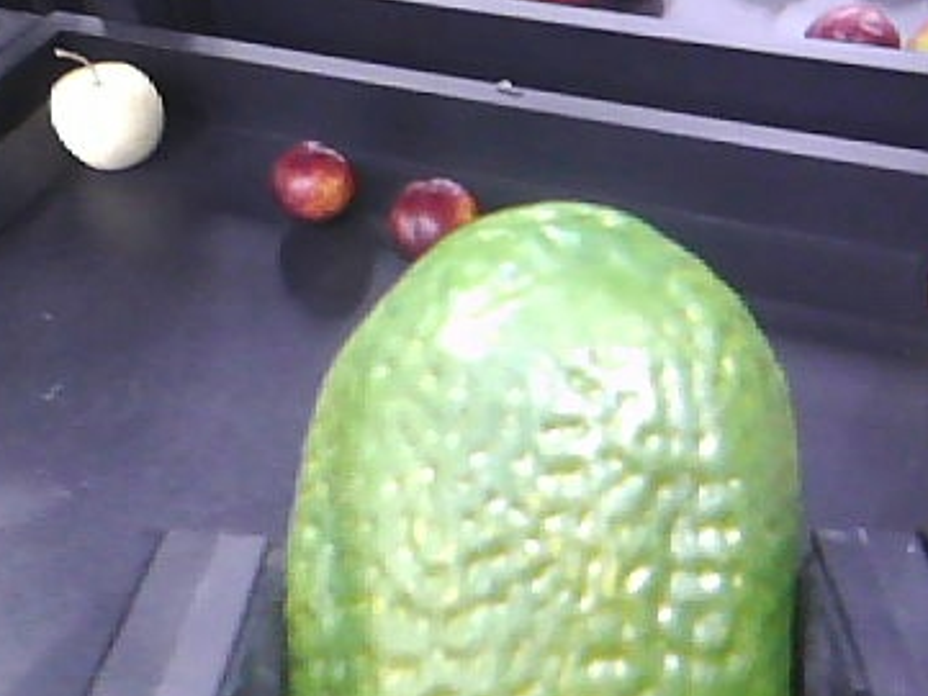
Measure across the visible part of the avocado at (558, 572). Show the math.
Physical span: about 4.9 cm
Endpoints: (286, 572), (798, 572)
Apparent span = 798 - 286 = 512 px
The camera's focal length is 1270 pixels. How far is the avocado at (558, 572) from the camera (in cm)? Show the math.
Depth = focal length * physical span / apparent span = 1270 * 4.9 / 512 = 12.2 cm
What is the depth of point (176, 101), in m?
1.01
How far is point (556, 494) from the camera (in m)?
0.12
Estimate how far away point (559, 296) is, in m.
0.13
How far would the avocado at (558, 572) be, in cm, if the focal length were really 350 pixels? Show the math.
Depth = focal length * physical span / apparent span = 350 * 4.9 / 512 = 3.3 cm
